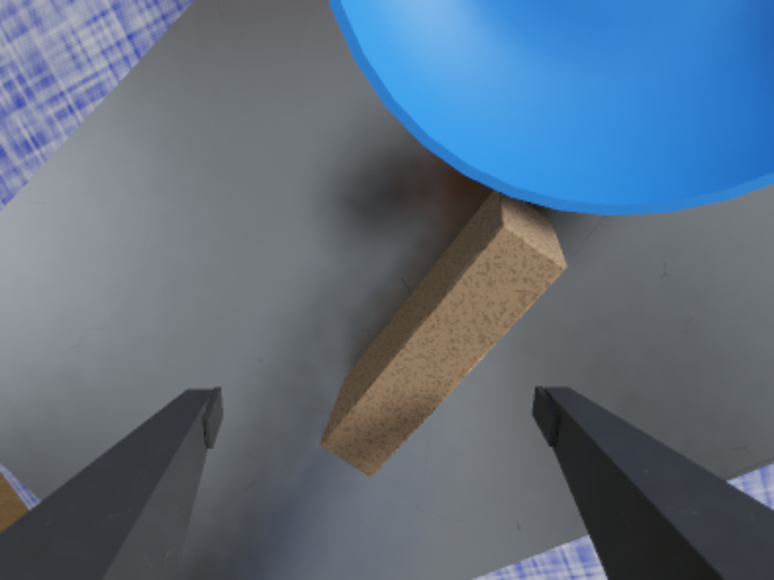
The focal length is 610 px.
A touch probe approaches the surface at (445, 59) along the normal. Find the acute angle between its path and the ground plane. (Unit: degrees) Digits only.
52
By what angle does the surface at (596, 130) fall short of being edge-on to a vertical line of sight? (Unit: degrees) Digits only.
54
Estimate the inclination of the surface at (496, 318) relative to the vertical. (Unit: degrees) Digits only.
90
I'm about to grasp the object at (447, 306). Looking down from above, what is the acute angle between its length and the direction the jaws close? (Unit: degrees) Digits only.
57
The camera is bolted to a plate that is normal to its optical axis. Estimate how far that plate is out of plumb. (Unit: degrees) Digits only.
66
